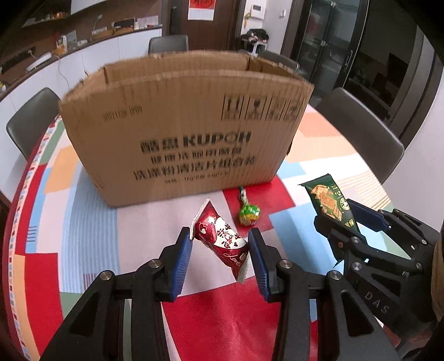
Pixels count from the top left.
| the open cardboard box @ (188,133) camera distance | 136mm |
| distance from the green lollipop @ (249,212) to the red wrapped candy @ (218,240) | 88mm |
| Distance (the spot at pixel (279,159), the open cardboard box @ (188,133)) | 119mm |
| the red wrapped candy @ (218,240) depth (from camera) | 108mm |
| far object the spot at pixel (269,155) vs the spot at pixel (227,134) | the spot at pixel (269,155) |
